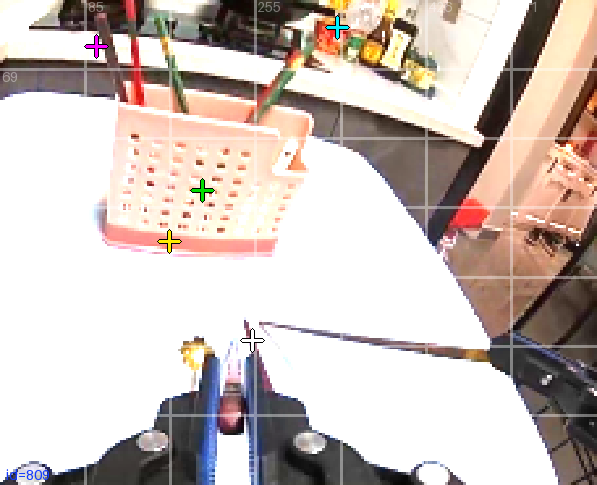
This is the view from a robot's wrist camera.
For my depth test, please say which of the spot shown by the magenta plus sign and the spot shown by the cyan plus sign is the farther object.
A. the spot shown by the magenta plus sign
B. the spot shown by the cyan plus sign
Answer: B
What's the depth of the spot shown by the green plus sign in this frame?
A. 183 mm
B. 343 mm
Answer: B
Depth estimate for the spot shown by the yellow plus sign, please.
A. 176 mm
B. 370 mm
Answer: B
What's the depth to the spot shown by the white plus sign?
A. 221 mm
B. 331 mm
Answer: B
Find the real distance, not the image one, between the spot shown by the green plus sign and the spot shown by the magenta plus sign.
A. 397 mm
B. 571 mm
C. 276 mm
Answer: B
